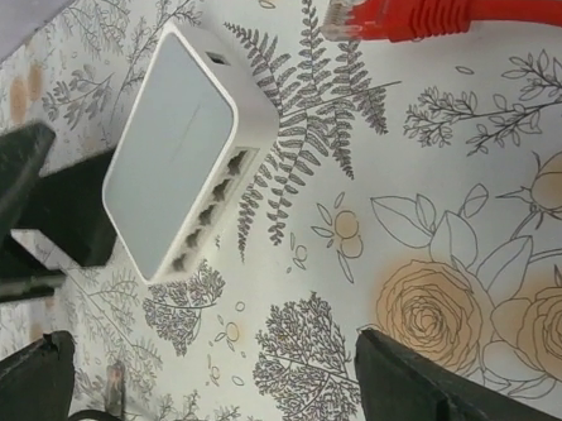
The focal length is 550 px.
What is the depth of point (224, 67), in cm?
21.8
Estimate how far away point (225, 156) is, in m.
0.21
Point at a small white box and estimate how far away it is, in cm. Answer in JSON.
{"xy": [202, 123], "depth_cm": 22.1}
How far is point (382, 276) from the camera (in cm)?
18.6
